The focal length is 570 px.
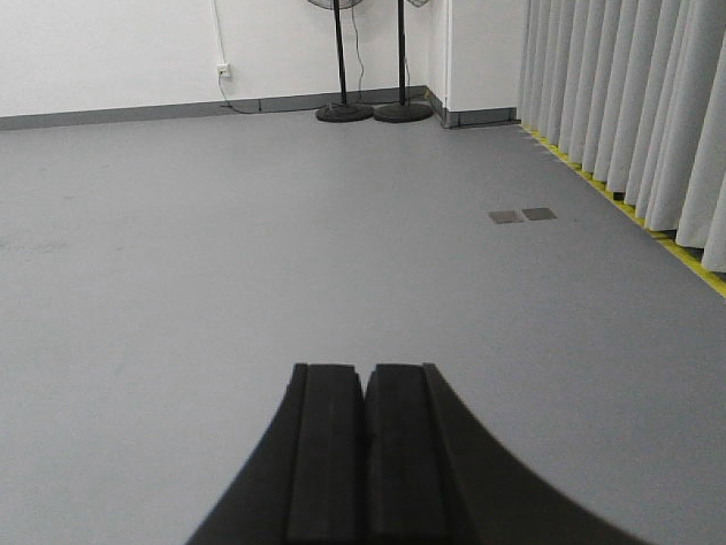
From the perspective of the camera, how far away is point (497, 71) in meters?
3.26

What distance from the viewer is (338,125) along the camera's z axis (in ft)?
11.86

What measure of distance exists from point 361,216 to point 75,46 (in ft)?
8.79

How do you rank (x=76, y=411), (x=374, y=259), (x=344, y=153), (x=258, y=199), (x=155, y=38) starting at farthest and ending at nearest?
(x=155, y=38), (x=344, y=153), (x=258, y=199), (x=374, y=259), (x=76, y=411)

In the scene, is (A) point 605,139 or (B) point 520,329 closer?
(B) point 520,329

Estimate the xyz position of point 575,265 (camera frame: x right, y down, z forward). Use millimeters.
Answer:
(723, -26, 1950)

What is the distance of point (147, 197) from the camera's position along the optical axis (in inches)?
108.17

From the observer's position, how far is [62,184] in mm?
2989

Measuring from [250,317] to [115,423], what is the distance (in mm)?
502

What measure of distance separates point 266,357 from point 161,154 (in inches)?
84.37

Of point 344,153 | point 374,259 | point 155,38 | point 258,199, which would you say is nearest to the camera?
point 374,259

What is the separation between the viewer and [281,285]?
6.419 ft

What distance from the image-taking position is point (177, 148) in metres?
3.40

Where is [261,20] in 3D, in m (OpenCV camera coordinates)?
(-0.671, -1.676, 3.756)

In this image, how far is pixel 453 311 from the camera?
1.76m

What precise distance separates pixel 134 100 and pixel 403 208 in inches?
98.96

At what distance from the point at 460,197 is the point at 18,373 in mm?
1765

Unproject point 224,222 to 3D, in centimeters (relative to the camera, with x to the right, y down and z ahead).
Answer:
(-59.1, -21.4, 243.8)

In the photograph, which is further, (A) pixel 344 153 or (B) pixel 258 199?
(A) pixel 344 153

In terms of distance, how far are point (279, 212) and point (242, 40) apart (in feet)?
6.23

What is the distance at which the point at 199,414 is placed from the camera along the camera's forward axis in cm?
143.8

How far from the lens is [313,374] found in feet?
0.46

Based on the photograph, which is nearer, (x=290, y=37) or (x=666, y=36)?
(x=666, y=36)
